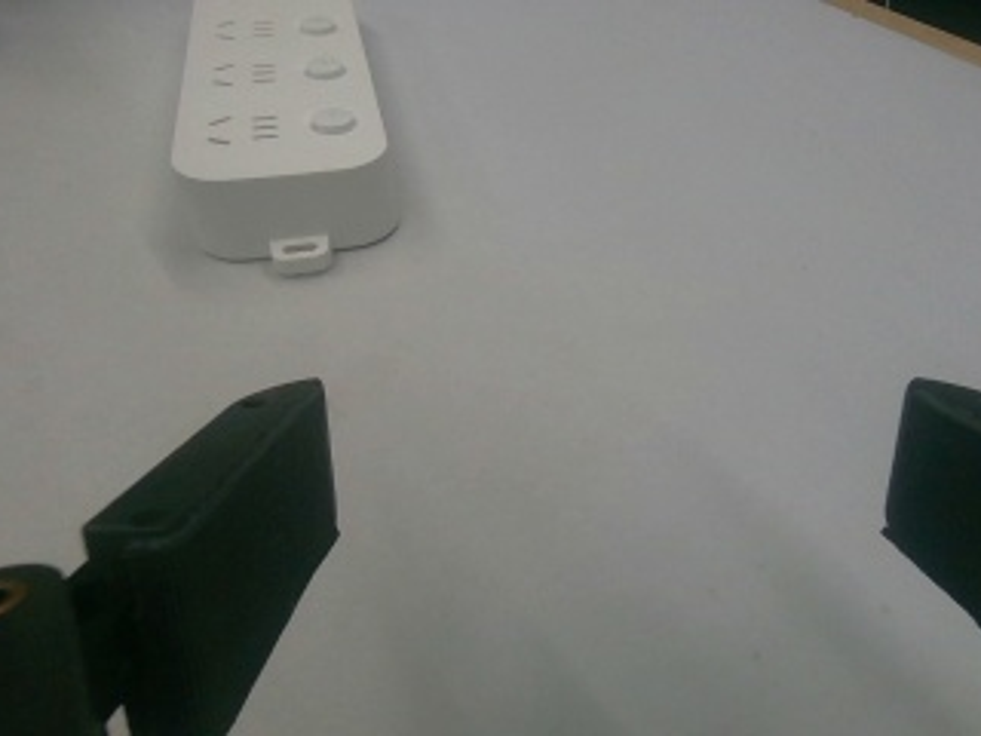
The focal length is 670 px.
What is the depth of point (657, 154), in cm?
29.2
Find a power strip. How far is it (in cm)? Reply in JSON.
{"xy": [280, 161], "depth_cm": 20.9}
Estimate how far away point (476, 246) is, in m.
0.238
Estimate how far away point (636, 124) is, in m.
0.309
